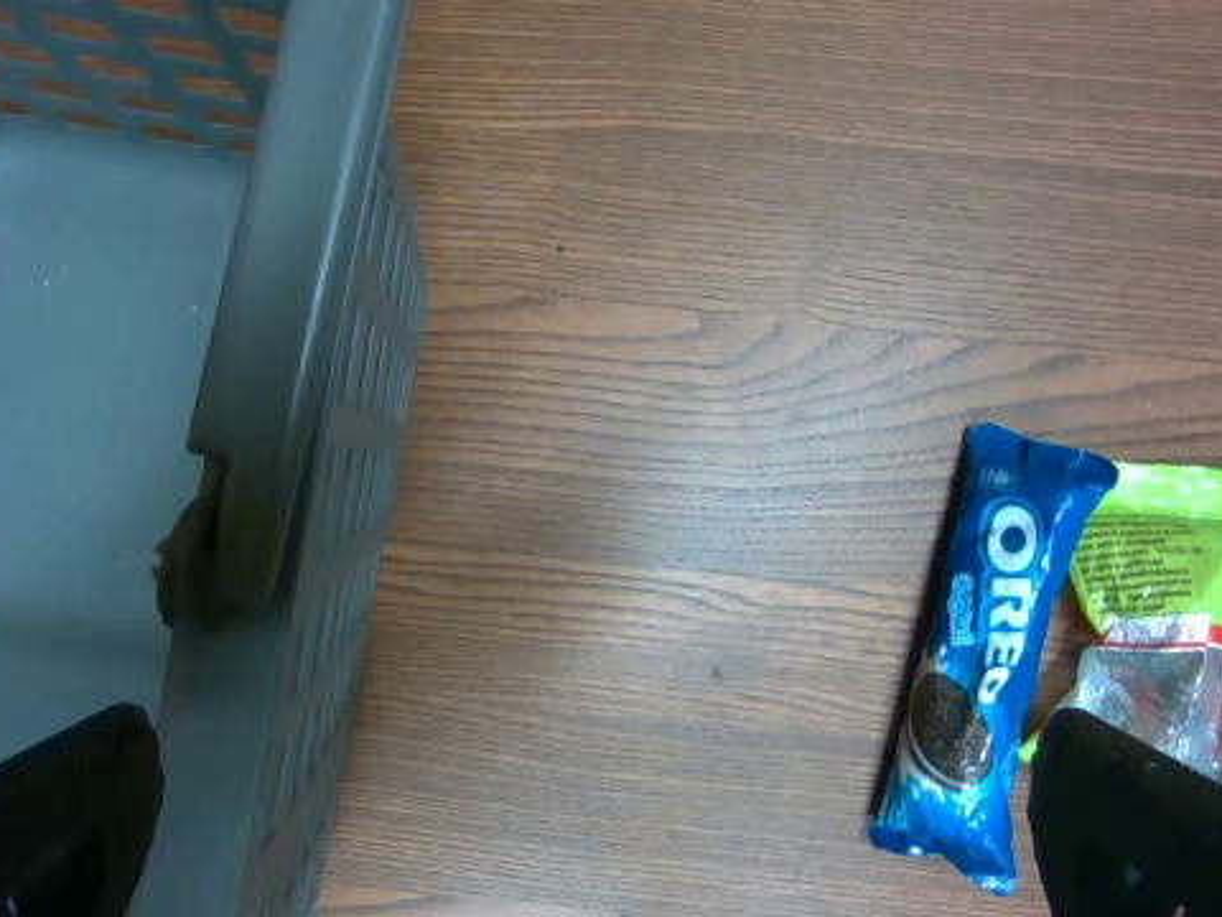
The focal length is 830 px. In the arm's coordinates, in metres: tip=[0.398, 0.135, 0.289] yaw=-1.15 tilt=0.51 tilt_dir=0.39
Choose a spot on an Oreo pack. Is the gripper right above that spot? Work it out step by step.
Oreo pack: at (1034, 485)
Going straight down, the gripper lands at: (567, 564)
Gap right in the picture ≈ 0.203 m
Gap up in the picture ≈ 0.038 m
Picture right, in the arm's axes = (cos(yaw), sin(yaw)) = (cos(-1.15), sin(-1.15)) = (0.408, -0.913)
Picture up, in the arm's axes = (-sin(yaw), cos(yaw)) = (0.913, 0.408)
Move = gap right × picture right + gap up × picture up = 0.203 × (0.408, -0.913) + 0.038 × (0.913, 0.408) = (0.118, -0.170) m
Goal = tip + move = (0.398, 0.135) + (0.118, -0.170) = (0.516, -0.035) m
Distance to move = √(0.118² + (-0.170)²) = 0.207 m
Lined up (within 0.02 m)? 0.207 ≥ 0.02, so no
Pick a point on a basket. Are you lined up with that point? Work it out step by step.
Basket: at (98, 309)
Going straight down, the gripper lands at: (567, 564)
Gap right in the picture ≈ -0.211 m
Gap up in the picture ≈ 0.113 m
Picture right, in the arm's axes = (cos(yaw), sin(yaw)) = (cos(-1.15), sin(-1.15)) = (0.408, -0.913)
Picture up, in the arm's axes = (-sin(yaw), cos(yaw)) = (0.913, 0.408)
Move = gap right × picture right + gap up × picture up = -0.211 × (0.408, -0.913) + 0.113 × (0.913, 0.408) = (0.017, 0.239) m
Goal = tip + move = (0.398, 0.135) + (0.017, 0.239) = (0.415, 0.374) m
Distance to move = √(0.017² + 0.239²) = 0.240 m
Lined up (within 0.02 m)? 0.240 ≥ 0.02, so no
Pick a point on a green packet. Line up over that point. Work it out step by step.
Green packet: at (1218, 548)
Going straight down, the gripper lands at: (567, 564)
Gap right in the picture ≈ 0.286 m
Gap up in the picture ≈ 0.011 m
Picture right, in the arm's axes = (cos(yaw), sin(yaw)) = (cos(-1.15), sin(-1.15)) = (0.408, -0.913)
Picture up, in the arm's axes = (-sin(yaw), cos(yaw)) = (0.913, 0.408)
Move = gap right × picture right + gap up × picture up = 0.286 × (0.408, -0.913) + 0.011 × (0.913, 0.408) = (0.127, -0.257) m
Goal = tip + move = (0.398, 0.135) + (0.127, -0.257) = (0.525, -0.122) m
Distance to move = √(0.127² + (-0.257)²) = 0.287 m
Lined up already (within 0.02 m)? 0.287 ≥ 0.02, so no
